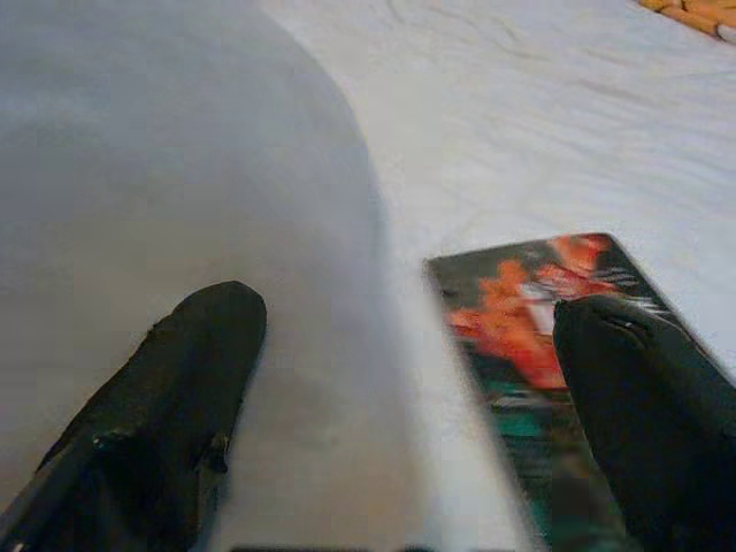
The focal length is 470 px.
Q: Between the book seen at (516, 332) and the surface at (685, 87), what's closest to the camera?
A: The book seen at (516, 332)
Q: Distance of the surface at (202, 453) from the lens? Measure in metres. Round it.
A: 0.07 m
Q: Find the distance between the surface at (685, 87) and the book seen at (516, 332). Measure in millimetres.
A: 512 mm
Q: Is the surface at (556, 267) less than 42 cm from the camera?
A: Yes
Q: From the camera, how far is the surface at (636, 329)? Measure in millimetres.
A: 78 mm
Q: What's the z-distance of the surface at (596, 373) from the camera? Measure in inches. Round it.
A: 3 in
